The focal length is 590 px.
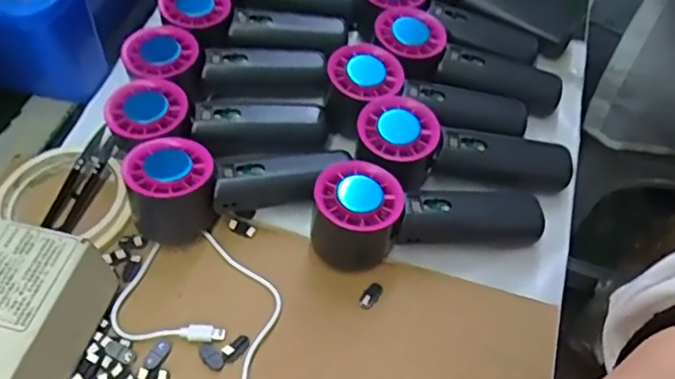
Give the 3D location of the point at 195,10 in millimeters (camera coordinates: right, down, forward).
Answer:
(-115, -145, 476)

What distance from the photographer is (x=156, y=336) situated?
0.366 m

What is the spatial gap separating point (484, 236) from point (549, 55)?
204mm

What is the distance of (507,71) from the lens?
47.2 cm

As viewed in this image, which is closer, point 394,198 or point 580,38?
point 394,198

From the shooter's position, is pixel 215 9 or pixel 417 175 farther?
pixel 215 9

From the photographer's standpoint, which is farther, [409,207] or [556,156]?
[556,156]

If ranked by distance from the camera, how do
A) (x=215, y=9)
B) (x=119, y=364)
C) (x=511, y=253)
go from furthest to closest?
(x=215, y=9) → (x=511, y=253) → (x=119, y=364)

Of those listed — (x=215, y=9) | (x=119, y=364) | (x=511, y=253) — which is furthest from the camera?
(x=215, y=9)

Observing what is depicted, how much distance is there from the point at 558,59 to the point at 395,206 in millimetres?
247

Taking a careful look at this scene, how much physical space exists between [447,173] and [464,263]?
2.67 inches

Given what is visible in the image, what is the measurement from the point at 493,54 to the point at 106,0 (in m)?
0.363

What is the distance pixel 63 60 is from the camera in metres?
0.460

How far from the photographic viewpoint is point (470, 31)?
1.625 ft

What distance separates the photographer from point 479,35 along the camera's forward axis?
49.4 centimetres

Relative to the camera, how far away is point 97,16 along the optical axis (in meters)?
0.553

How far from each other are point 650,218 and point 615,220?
0.220ft

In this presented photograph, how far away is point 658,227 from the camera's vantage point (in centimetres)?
124.2

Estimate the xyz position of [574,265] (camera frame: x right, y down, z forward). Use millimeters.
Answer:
(410, 132, 1021)

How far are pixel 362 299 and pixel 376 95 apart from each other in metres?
0.148

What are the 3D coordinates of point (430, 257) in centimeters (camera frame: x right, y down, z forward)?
(6.3, 4.6, 40.1)

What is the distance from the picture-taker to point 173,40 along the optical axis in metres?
0.457

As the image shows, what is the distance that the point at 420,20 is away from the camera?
47.1 centimetres
